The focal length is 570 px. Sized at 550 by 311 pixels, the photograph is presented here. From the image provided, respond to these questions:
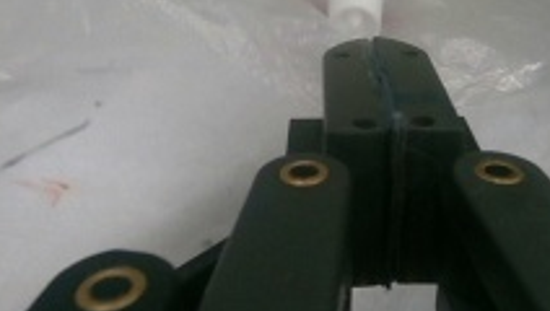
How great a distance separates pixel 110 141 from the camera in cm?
14.1

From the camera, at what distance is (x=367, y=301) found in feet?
0.392

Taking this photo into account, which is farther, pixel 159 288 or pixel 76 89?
pixel 76 89

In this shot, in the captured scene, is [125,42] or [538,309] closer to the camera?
[538,309]

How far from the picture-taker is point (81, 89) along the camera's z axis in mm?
148

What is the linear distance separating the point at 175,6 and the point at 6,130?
0.184ft

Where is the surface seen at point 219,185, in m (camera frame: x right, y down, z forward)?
(-0.013, 0.007, 0.135)

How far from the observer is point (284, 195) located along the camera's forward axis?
0.241 feet

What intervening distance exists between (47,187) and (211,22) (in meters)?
0.063

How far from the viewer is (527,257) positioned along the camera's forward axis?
6.0cm

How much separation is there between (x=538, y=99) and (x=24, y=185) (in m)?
0.134

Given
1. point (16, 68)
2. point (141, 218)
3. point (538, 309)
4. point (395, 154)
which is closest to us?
point (538, 309)

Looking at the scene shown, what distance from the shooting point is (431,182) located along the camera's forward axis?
8.7cm

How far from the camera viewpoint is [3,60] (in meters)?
0.151

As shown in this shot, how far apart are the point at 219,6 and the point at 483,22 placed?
0.082 metres

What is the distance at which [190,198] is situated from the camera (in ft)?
0.436

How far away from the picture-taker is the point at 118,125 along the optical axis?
0.143 meters

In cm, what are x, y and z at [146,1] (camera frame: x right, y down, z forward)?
(-3.6, -4.5, 16.5)

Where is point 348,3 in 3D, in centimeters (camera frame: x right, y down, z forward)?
(2.0, -4.2, 15.1)

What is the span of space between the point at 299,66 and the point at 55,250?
0.247 feet

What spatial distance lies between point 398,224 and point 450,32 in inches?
3.88

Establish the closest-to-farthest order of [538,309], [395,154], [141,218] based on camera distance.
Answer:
[538,309] → [395,154] → [141,218]

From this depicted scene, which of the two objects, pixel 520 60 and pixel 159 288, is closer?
pixel 159 288
